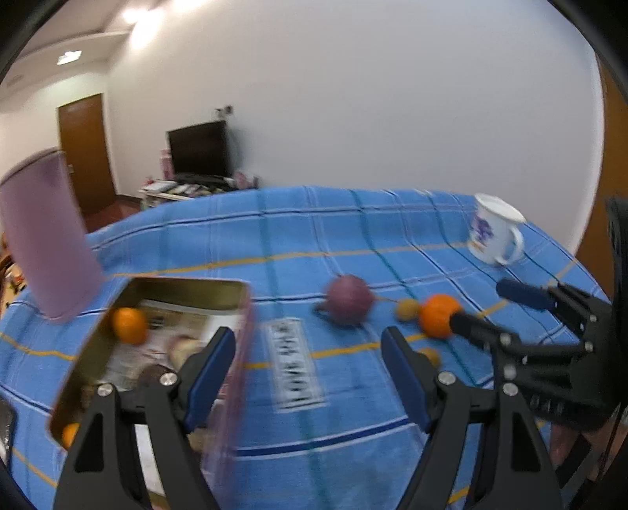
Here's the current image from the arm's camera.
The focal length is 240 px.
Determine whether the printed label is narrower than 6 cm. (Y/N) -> Y.
